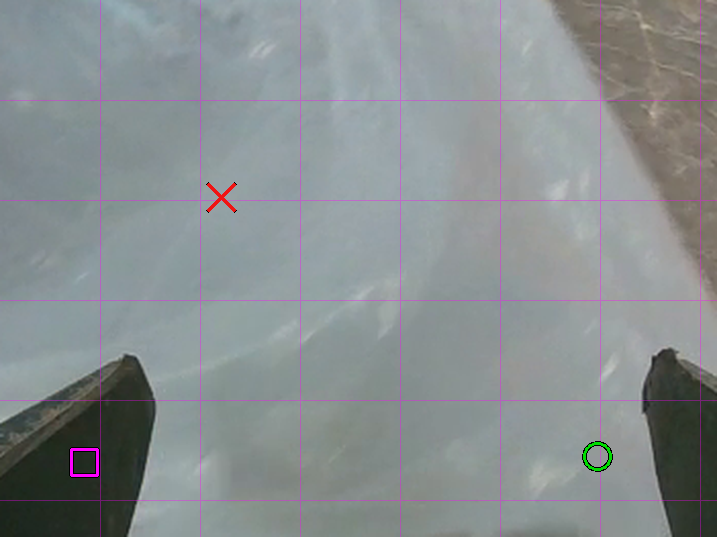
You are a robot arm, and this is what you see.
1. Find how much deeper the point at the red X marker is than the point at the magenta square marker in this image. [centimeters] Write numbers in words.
nineteen centimetres
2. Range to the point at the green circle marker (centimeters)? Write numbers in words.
thirty centimetres
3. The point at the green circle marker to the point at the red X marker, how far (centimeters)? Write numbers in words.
sixteen centimetres
